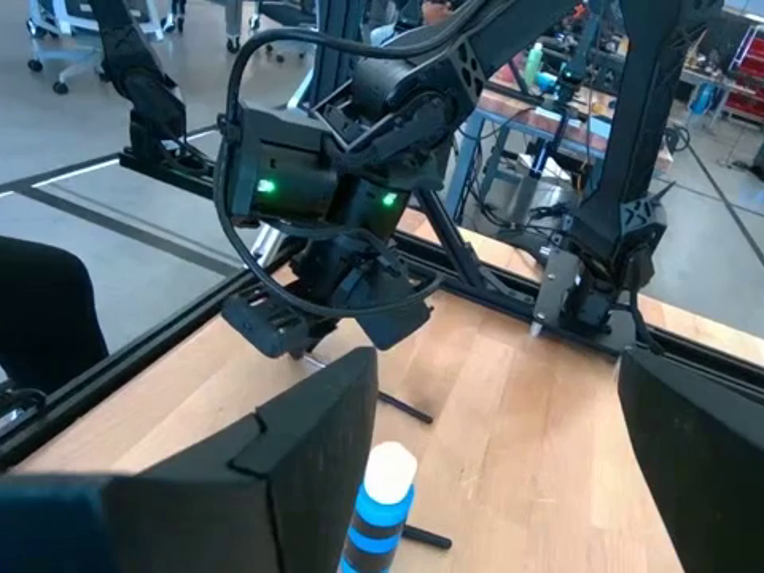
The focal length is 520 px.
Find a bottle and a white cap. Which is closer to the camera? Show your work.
Bottle: at (534, 62), depth ≈ 205.1 cm
White cap: at (389, 476), depth ≈ 28.0 cm
Compare the depths: 28.0 < 205.1
Closer to the camera: white cap
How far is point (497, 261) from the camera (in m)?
0.733
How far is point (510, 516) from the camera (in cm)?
39.2
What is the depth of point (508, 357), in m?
0.559
